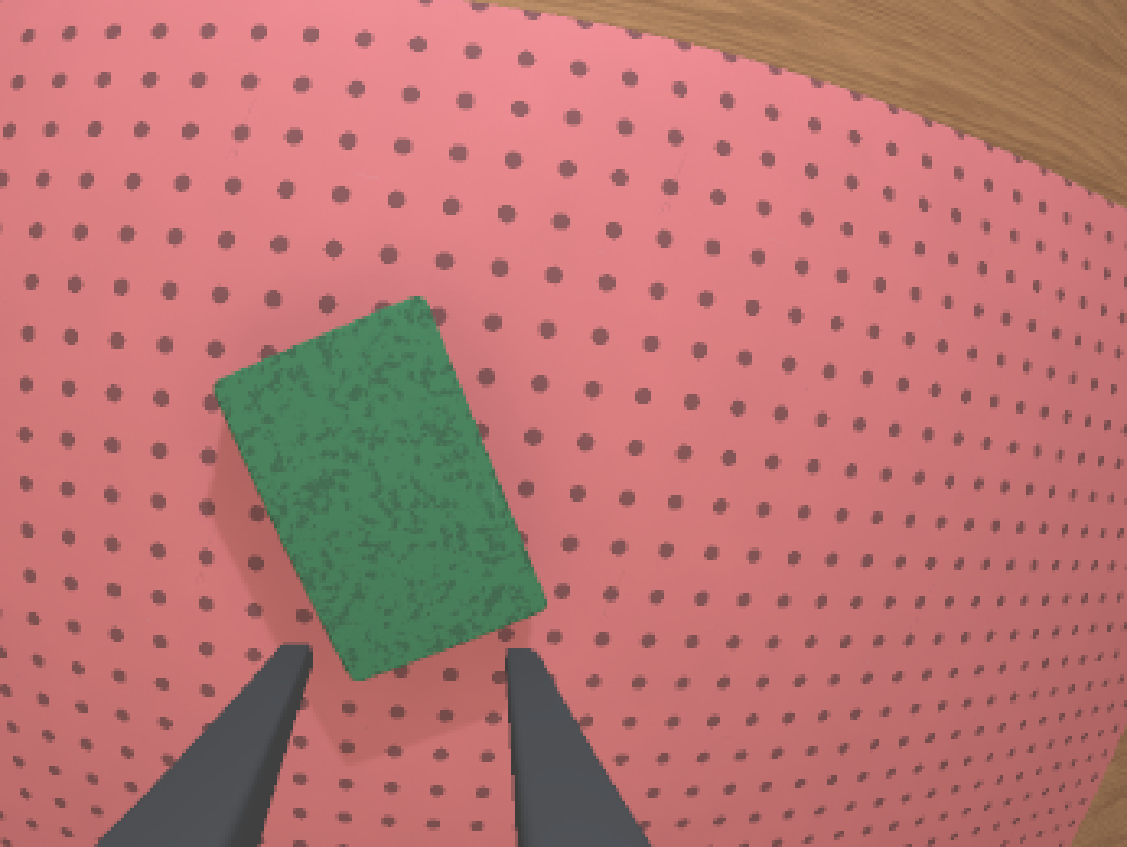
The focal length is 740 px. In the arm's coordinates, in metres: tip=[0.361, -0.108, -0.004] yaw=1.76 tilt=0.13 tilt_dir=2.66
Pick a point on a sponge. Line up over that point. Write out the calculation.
Sponge: pixel (382, 490)
Where the gripper would land: (409, 529)
Gap right in the image ≈ -0.008 m
Gap up in the image ≈ 0.013 m
Image right, in the arm's axes = (cos(yaw), sin(yaw)) = (cos(1.76), sin(1.76)) = (-0.188, 0.982)
Image up, in the arm's axes = (-sin(yaw), cos(yaw)) = (-0.982, -0.188)
Move = gap right × image right + gap up × image up = -0.008 × (-0.188, 0.982) + 0.013 × (-0.982, -0.188) = (-0.011, -0.010) m
Goal = tip + move = (0.361, -0.108) + (-0.011, -0.010) = (0.350, -0.118) m
Distance to move = √((-0.011)² + (-0.010)²) = 0.015 m
Lined up to begin with (within 0.02 m)? 0.015 < 0.02, so yes
